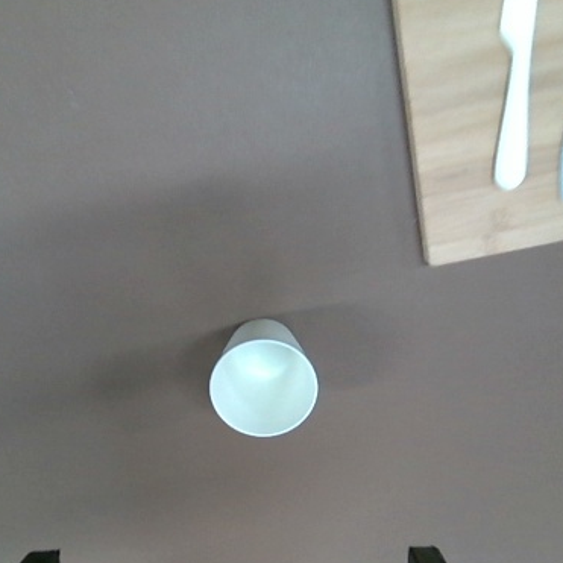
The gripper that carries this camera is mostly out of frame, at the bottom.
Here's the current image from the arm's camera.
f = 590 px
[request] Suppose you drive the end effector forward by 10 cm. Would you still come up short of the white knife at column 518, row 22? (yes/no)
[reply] yes
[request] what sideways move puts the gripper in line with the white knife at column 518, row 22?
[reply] 18 cm right to line up with the white knife at column 518, row 22.
